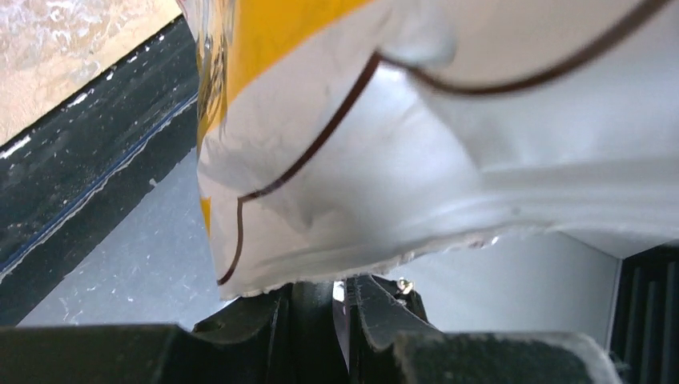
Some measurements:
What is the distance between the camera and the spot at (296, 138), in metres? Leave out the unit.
0.085
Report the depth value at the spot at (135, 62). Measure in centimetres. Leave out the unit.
23.8
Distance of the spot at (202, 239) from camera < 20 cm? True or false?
False
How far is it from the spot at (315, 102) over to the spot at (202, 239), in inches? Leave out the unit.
16.2
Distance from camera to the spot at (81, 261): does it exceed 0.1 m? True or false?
True
